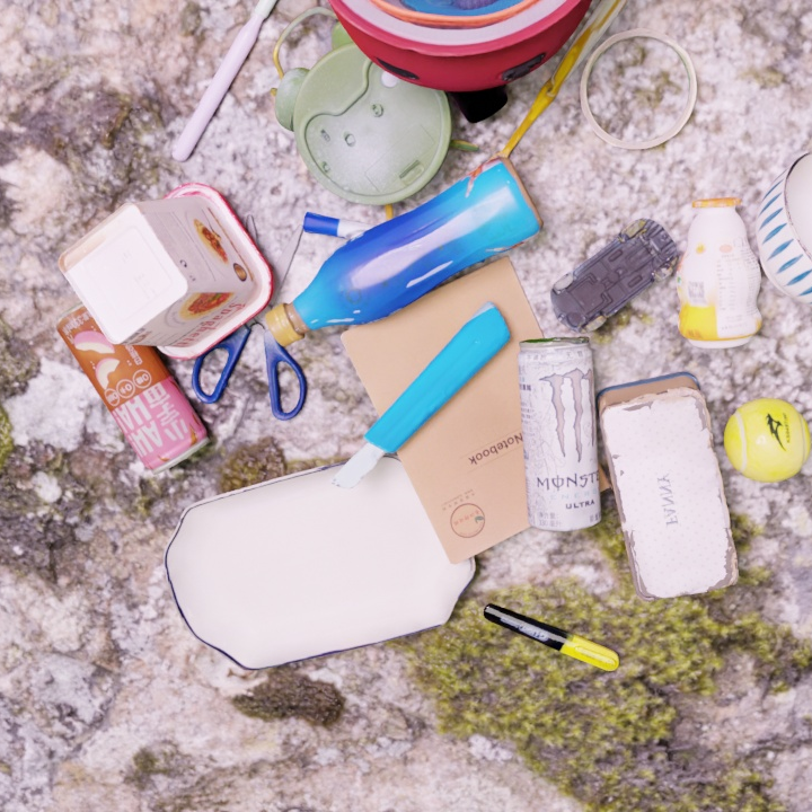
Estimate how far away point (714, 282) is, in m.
0.741
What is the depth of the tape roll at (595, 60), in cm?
77.0
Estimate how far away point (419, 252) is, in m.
0.742
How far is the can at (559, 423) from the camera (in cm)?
80.3
